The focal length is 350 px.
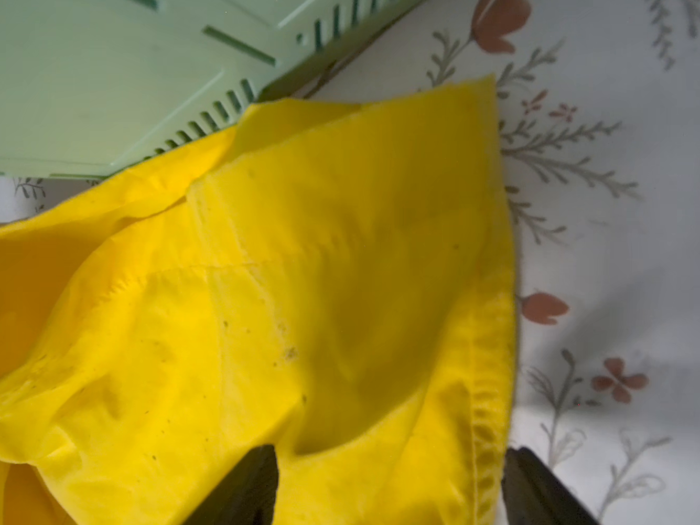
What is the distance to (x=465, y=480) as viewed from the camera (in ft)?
0.331

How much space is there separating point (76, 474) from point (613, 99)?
282mm

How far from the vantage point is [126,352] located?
183 mm

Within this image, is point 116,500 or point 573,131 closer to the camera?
point 573,131

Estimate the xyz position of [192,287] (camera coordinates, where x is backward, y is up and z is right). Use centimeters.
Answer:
(-15.5, -1.0, -6.4)

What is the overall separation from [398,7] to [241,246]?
73mm

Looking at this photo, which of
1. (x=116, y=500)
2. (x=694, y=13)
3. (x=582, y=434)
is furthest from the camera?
(x=116, y=500)

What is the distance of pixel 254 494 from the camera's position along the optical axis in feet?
0.276

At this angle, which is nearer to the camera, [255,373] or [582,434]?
[582,434]

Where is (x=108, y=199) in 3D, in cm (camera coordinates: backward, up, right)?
(-14.9, 2.3, -9.2)

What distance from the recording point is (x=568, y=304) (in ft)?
0.297

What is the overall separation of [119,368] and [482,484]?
17.3 centimetres

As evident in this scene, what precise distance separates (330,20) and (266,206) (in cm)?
4.9

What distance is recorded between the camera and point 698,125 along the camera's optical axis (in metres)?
0.071

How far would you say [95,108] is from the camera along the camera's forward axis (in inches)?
3.94

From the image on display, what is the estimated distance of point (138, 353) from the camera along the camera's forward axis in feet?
0.589

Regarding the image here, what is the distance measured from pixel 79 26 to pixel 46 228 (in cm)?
11.0

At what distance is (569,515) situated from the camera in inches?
2.48

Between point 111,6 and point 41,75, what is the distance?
0.084 ft

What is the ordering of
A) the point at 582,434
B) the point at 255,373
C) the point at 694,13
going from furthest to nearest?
the point at 255,373
the point at 582,434
the point at 694,13

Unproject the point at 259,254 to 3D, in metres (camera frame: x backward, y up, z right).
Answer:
(-0.091, 0.002, -0.022)

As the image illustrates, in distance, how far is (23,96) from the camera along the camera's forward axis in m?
0.089

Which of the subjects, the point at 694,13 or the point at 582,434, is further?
the point at 582,434
